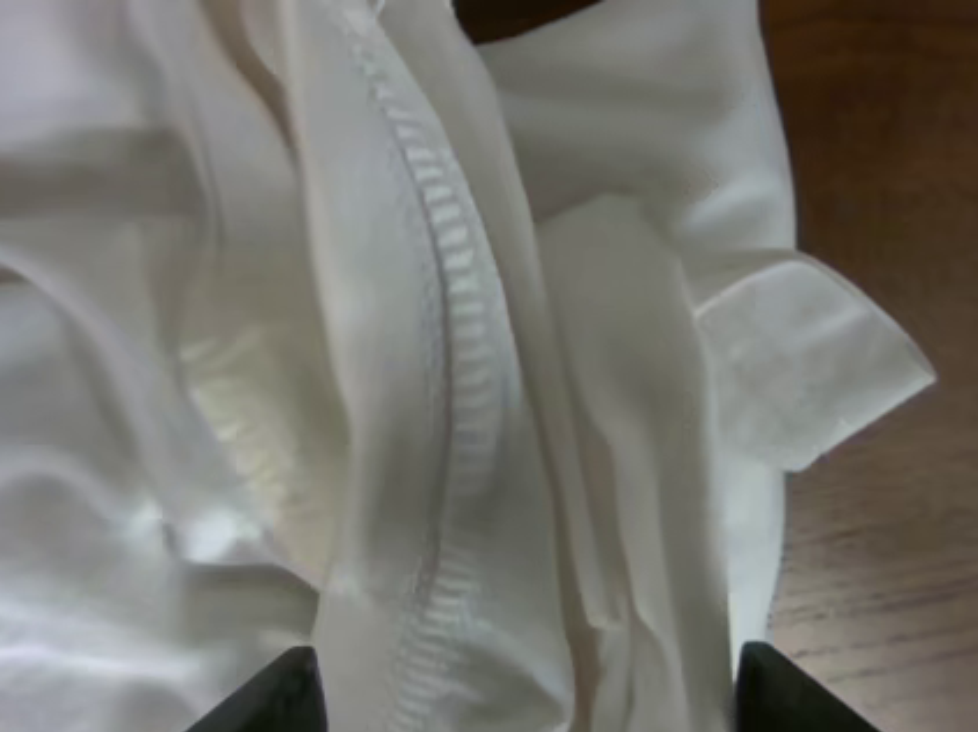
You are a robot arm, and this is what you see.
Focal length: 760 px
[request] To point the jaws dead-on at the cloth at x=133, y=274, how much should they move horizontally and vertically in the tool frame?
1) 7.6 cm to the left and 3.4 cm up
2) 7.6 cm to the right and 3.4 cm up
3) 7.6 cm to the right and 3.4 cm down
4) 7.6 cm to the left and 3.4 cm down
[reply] 1
